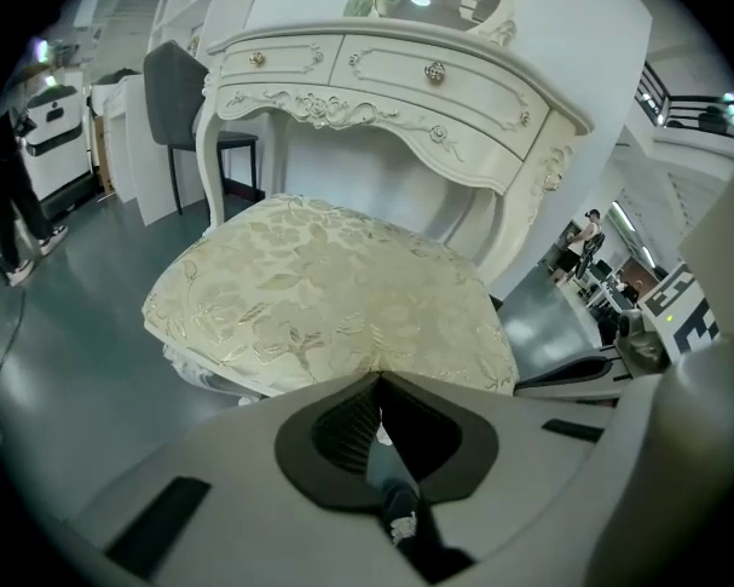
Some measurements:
How far off is the surface at [351, 174] from whoever took this picture?
=> approximately 73.9 cm
How far off is the surface at [484, 193] from whoever took this picture?
=> approximately 51.2 cm
How far off is the surface at [525, 263] from whoever took this picture?
=> approximately 70.4 cm
How far off is the surface at [295, 148] from whoever took this picture?
=> approximately 71.6 cm
How far off is the surface at [215, 211] from whoever took this picture?
=> approximately 56.7 cm
How far off is the surface at [353, 439] from whoever took this picture?
=> approximately 7.7 cm
How far into the scene is the surface at [367, 438], counting from the camera?
=> approximately 8.8 cm
Let me check the distance from the surface at [353, 439] to the surface at [295, 148].
=> approximately 106.8 cm
